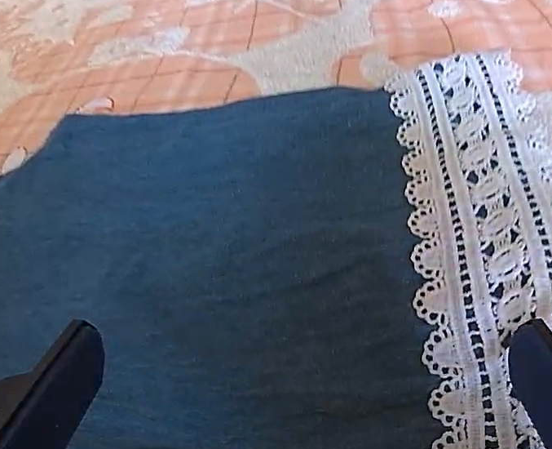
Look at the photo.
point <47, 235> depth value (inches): 10
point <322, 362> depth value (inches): 7
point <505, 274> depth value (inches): 6
